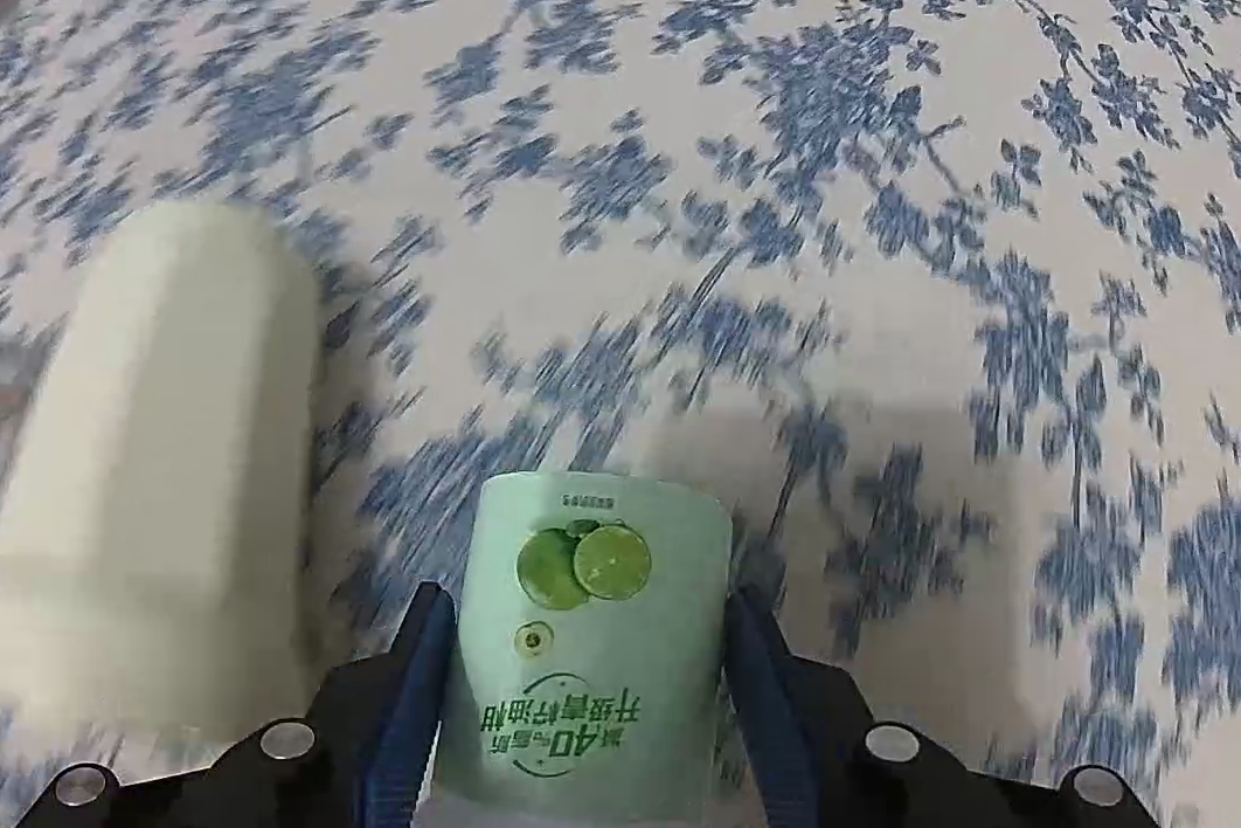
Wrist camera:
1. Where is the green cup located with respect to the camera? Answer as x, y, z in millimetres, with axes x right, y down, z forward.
(1, 23, 102)
